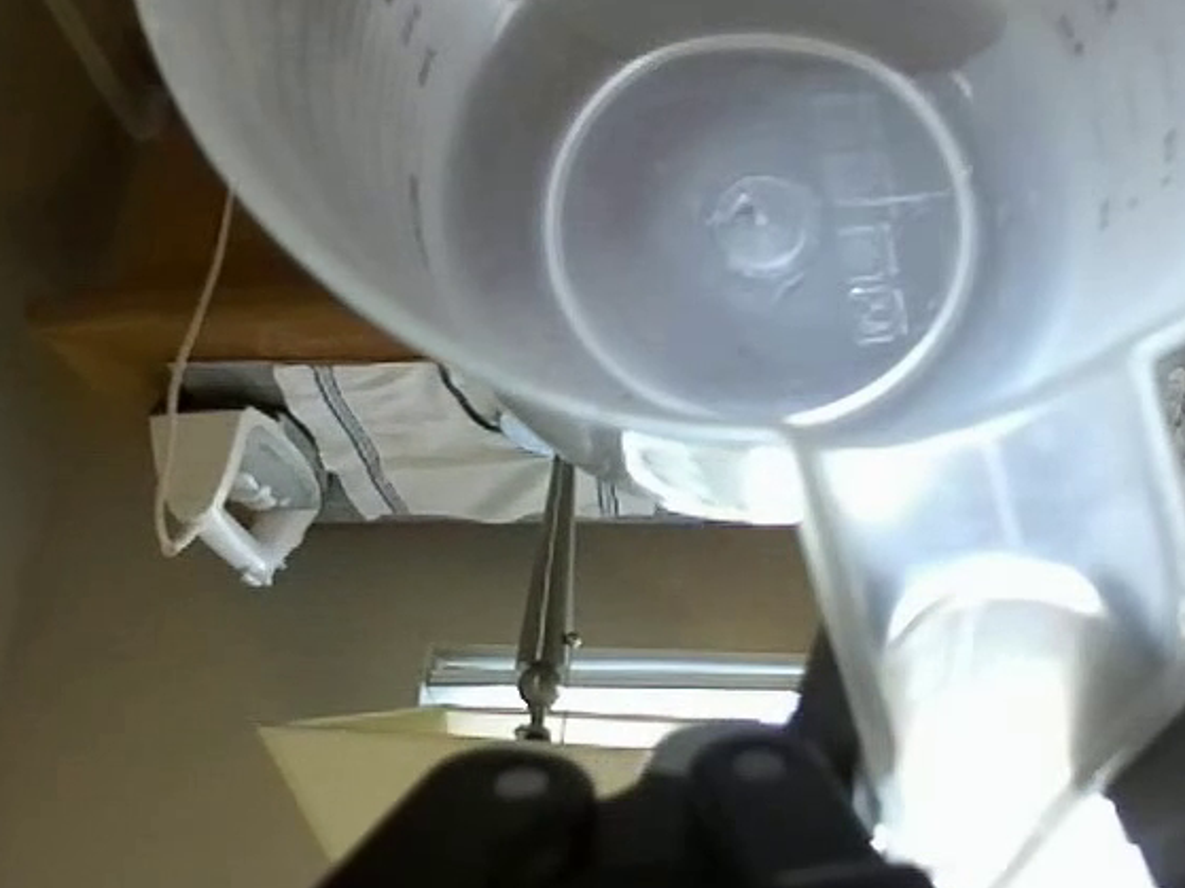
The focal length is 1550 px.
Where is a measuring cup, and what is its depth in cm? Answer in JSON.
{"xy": [791, 62], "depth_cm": 22.8}
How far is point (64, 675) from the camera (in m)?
1.733
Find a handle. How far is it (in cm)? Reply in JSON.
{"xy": [999, 535], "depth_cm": 15.1}
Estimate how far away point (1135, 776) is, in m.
0.145
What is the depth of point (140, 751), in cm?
170.8
